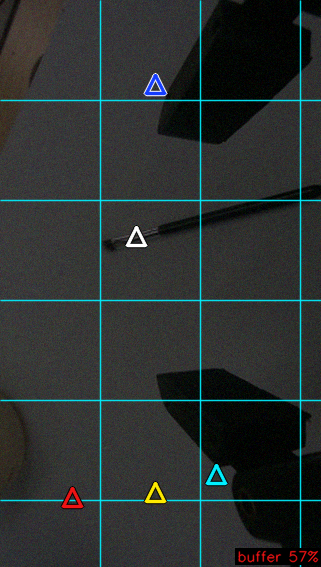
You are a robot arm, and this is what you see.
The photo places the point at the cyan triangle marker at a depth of 0.193 m.
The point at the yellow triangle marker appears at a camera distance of 0.215 m.
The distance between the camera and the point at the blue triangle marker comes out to 0.209 m.
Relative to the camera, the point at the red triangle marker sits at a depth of 0.253 m.
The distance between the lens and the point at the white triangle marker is 0.218 m.
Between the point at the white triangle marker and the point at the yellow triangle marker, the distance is 0.192 m.
